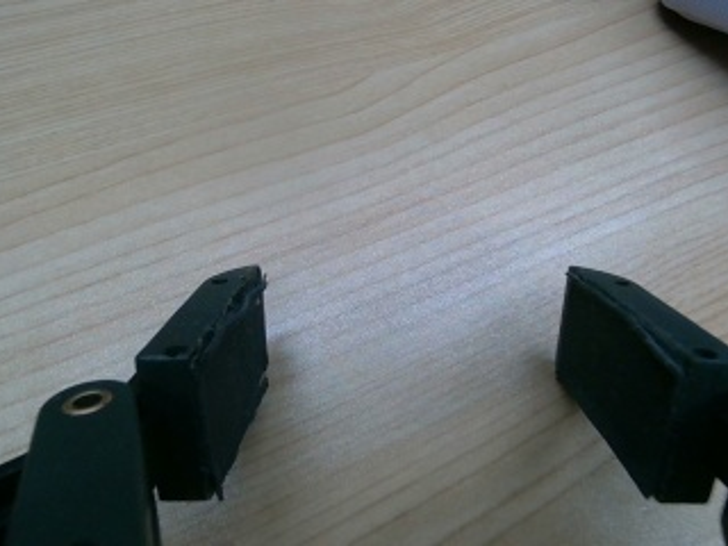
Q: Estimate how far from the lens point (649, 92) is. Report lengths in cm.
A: Its depth is about 14.9 centimeters.
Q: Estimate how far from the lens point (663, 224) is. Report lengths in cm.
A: Its depth is about 12.5 centimeters.
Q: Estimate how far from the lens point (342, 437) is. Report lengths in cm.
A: Its depth is about 9.9 centimeters.
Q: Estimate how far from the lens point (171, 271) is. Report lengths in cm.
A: Its depth is about 11.8 centimeters.
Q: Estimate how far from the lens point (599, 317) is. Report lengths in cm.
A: Its depth is about 7.8 centimeters.
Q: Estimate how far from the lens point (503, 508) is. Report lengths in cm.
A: Its depth is about 9.3 centimeters.
